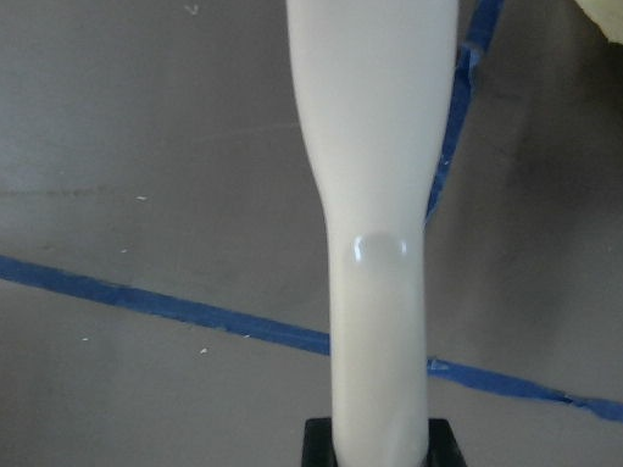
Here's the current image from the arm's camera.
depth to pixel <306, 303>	24.4 cm
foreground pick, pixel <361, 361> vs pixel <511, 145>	pixel <361, 361>
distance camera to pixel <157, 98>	22.5 cm
